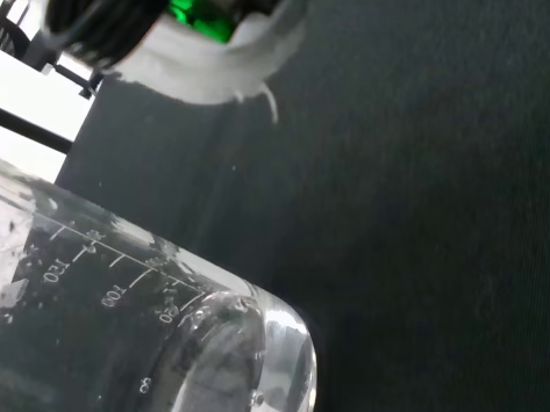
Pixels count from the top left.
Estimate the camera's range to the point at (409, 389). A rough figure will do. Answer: 15cm
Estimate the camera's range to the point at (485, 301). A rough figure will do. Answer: 15cm
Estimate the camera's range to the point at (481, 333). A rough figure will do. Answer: 14cm
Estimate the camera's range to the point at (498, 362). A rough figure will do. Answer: 14cm
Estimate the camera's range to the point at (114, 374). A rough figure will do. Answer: 16cm
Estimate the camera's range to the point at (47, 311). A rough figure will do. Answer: 15cm
